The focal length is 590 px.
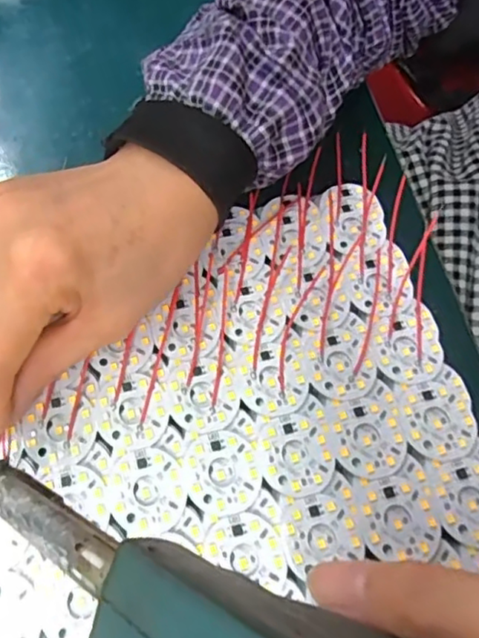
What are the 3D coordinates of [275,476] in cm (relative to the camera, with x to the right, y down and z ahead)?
(1.2, 6.0, 25.8)

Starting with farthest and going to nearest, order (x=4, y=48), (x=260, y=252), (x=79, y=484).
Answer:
(x=4, y=48) > (x=260, y=252) > (x=79, y=484)

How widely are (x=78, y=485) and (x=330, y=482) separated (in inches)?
3.96

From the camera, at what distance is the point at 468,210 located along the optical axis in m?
0.41

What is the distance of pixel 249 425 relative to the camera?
26.3 centimetres

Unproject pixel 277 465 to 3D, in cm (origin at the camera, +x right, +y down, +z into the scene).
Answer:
(1.3, 5.6, 25.9)

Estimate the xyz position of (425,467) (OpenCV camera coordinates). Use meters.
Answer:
(0.072, 0.056, 0.268)

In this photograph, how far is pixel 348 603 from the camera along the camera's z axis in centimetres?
18.2

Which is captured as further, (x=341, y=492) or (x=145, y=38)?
(x=145, y=38)

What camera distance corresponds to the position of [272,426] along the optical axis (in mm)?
264

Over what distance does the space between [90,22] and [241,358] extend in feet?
0.82

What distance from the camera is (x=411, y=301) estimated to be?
0.950 ft

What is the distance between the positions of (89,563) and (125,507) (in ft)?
0.26

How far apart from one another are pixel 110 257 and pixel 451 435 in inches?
6.39

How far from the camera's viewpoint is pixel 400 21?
309 mm

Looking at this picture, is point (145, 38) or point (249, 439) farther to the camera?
point (145, 38)

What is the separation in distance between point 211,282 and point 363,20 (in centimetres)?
15.6

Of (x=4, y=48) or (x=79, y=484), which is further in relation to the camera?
(x=4, y=48)

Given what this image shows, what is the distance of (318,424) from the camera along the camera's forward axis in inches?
10.50

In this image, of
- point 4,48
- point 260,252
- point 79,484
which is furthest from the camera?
point 4,48

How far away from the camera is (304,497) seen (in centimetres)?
25.7

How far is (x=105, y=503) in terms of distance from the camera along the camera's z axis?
246 millimetres

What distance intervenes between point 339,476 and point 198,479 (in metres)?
0.06
